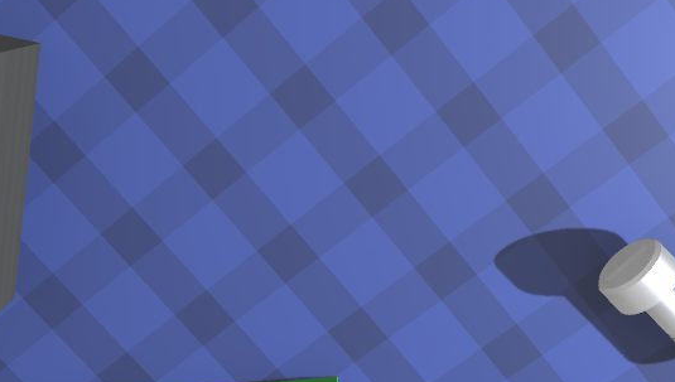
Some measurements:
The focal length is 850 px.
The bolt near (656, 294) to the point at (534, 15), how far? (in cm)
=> roughly 5.9 cm
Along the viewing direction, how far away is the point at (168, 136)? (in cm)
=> roughly 17.6 cm
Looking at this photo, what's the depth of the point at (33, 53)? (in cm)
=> roughly 16.9 cm
